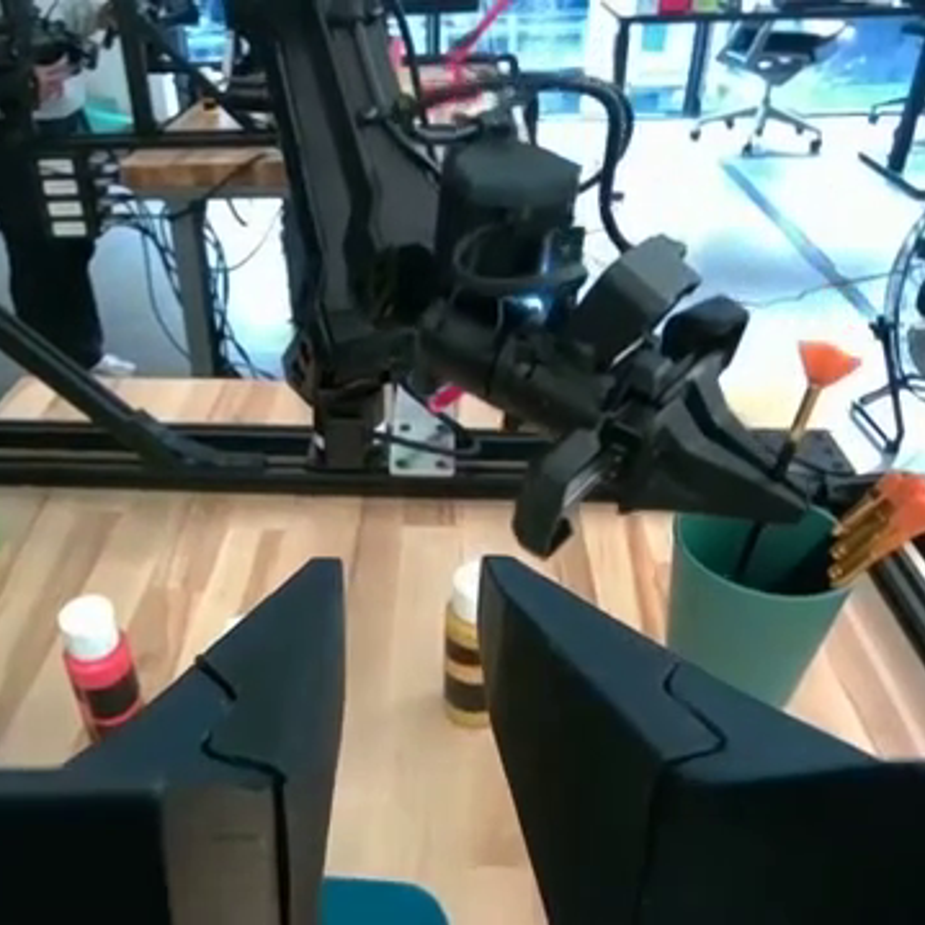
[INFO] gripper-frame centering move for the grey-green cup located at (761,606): 18.2 centimeters to the right / 14.6 centimeters down.
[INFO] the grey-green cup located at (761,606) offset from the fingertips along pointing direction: 24.4 centimeters.
